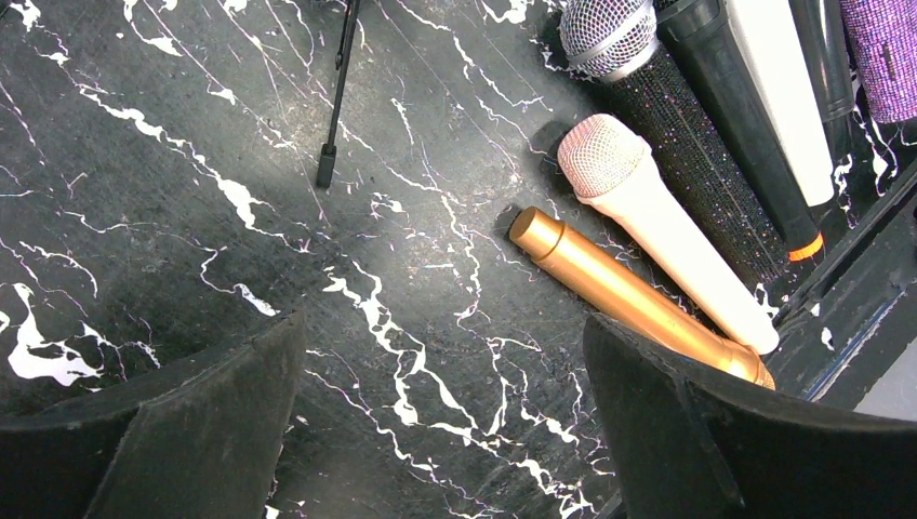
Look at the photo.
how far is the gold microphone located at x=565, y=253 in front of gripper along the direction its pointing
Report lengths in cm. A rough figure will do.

10cm

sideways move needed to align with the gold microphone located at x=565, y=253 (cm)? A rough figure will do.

7cm to the right

